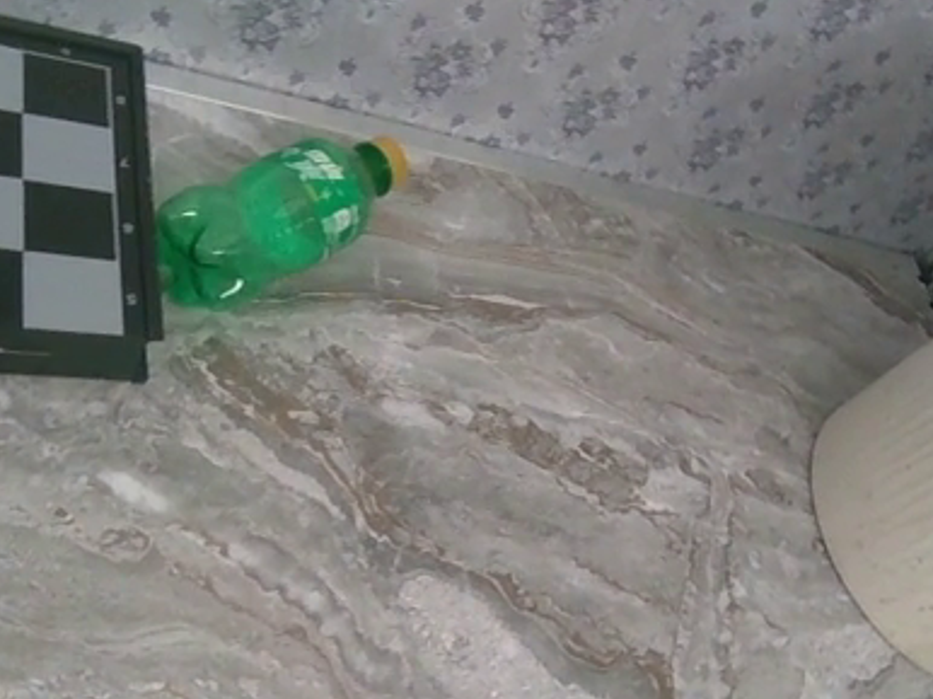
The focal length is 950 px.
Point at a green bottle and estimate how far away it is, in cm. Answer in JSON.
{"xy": [298, 204], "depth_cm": 47.5}
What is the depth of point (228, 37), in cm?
56.8
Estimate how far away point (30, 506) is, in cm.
41.0
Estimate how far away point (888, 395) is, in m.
0.610
